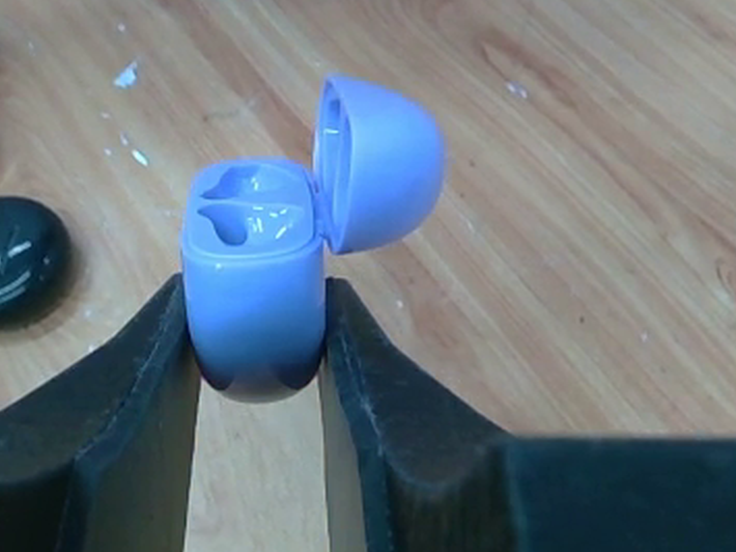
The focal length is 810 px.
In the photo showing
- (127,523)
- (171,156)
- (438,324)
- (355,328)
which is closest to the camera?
(127,523)

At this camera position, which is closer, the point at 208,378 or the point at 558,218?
the point at 208,378

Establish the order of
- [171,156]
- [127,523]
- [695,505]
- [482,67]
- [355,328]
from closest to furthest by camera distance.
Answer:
[695,505] < [127,523] < [355,328] < [171,156] < [482,67]

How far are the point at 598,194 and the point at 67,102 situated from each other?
212 mm

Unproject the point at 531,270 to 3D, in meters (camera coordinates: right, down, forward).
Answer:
(0.057, -0.002, 0.291)

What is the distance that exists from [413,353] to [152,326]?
16.8 centimetres

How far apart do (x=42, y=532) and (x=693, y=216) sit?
287mm

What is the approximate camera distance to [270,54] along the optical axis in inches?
13.00

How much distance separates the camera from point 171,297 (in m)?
0.13

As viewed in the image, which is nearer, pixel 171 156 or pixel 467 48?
pixel 171 156

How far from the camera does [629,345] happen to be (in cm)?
28.0

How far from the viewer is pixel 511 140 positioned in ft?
1.03

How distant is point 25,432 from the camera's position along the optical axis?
3.05 inches

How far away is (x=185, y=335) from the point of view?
119mm

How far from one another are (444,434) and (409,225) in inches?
1.63

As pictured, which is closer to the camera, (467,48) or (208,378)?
(208,378)

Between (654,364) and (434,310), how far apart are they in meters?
0.07

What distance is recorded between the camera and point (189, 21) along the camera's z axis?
1.108 ft

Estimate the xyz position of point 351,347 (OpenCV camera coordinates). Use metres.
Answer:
(-0.002, 0.009, 0.109)

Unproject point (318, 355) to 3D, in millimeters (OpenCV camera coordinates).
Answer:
(-8, 12, 121)

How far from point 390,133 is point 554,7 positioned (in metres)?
0.27

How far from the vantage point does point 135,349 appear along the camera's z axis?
0.10m

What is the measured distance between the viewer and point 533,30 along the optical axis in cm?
33.9
